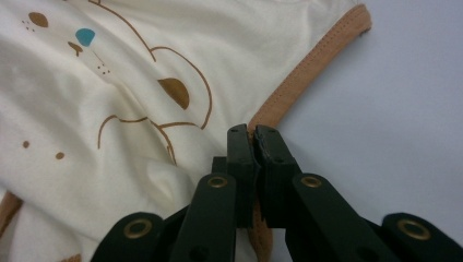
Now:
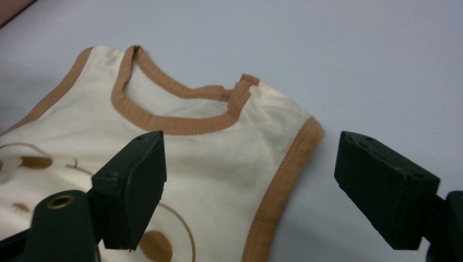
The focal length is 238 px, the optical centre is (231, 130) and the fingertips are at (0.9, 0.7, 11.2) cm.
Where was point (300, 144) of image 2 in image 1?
[344, 26]
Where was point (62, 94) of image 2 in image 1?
out of view
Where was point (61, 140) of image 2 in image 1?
out of view
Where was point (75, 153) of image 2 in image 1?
out of view
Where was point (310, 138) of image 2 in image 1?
[357, 22]
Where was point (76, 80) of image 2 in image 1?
out of view
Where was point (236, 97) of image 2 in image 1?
out of view
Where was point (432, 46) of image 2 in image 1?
out of view
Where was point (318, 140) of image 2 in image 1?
[364, 26]
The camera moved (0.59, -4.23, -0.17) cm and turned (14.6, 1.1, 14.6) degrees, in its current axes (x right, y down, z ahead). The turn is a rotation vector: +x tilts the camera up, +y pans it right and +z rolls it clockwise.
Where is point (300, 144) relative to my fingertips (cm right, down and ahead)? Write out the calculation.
Match in image 1: (344, 26)
Lens distortion: small
Without the rotation = (344, 26) rotated by (-14.6, -1.1, -14.6) degrees = (310, 71)
Disparity in y = 71 - 144 = -73 px
Pixels from centre = 71 - 130 = -59 px
Depth = (focal length * move down - pixels from centre * move ahead) / disparity = (238 * (-4.23) - (-59) * (-0.17)) / (-73) = (-1006.74 - 10.03) / (-73) = -1016.77 / (-73) = 13.9 cm
Right of the camera = (x - centre x) * depth / focal length = (300 - 231) * 13.9 / 238 = 4.0 cm
Down from the camera = (y - centre y) * depth / focal length = (144 - 130) * 13.9 / 238 = 0.8 cm
Offset = (right, down, depth) - fingertips = (4.0, 0.8, 13.9) - (0.9, 0.7, 11.2) = (3.1, 0.1, 2.7) cm
Is that point where the fingertips would close? no
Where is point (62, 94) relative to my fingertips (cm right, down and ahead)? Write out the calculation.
Match in image 1: out of view, so can't triangulate
Depth: about 19.9 cm
Right of the camera = (x - centre x) * depth / focal length = (62 - 231) * 19.9 / 238 = -14.1 cm
Down from the camera = (y - centre y) * depth / focal length = (94 - 130) * 19.9 / 238 = -3.0 cm
Offset = (right, down, depth) - fingertips = (-14.1, -3.0, 19.9) - (0.9, 0.7, 11.2) = (-15.0, -3.7, 8.7) cm
Is that point where the fingertips would close? no
